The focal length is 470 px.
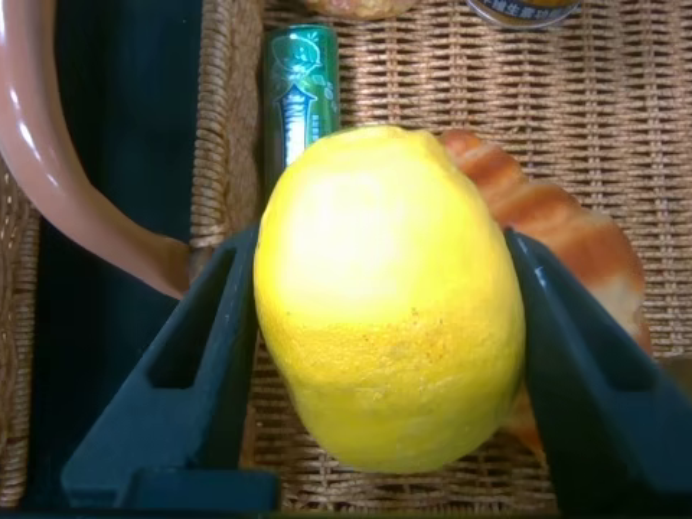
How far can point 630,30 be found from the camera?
21.9 cm

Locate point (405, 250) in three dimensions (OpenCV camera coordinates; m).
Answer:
(0.012, -0.002, 0.097)

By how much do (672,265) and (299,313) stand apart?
0.614 feet

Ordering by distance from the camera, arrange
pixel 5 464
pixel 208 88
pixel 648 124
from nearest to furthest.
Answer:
pixel 208 88
pixel 5 464
pixel 648 124

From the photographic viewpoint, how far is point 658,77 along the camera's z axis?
0.216 metres

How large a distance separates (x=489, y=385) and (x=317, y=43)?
0.511 feet

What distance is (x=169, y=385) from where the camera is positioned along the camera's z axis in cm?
9.2

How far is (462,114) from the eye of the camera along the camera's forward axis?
0.701ft

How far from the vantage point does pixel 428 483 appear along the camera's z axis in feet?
0.621

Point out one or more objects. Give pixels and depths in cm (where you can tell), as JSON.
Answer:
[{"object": "croissant", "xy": [567, 247]}, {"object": "lemon", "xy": [385, 294], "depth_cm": 9.5}]

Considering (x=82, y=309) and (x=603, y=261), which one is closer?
(x=603, y=261)

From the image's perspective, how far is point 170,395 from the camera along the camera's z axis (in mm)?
86

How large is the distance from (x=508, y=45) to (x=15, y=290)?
24.1cm

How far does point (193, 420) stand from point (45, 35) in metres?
0.078

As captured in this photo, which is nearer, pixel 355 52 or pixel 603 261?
pixel 603 261

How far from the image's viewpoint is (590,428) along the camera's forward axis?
0.286 ft

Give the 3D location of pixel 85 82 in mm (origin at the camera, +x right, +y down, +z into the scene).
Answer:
(-121, -82, 217)

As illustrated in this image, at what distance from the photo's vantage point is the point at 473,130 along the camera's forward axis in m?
0.213
